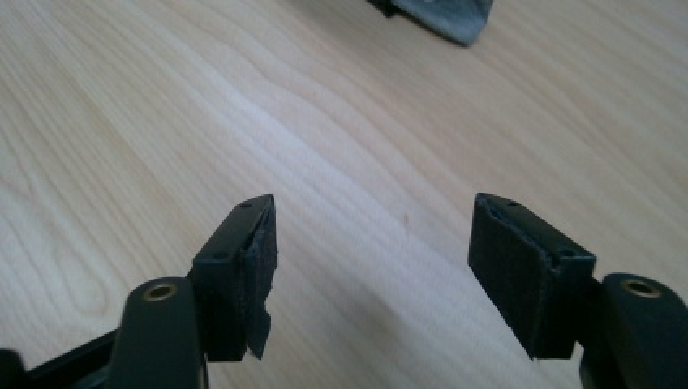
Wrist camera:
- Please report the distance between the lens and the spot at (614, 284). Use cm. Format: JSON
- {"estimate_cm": 6.4}
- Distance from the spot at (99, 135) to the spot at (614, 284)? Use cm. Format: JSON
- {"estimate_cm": 17.7}
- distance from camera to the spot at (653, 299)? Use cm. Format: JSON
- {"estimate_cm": 6.1}
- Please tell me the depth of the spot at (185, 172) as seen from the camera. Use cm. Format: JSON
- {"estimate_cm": 14.5}
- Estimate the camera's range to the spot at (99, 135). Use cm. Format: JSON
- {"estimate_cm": 14.7}
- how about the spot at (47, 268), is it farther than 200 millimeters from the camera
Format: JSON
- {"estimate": false}
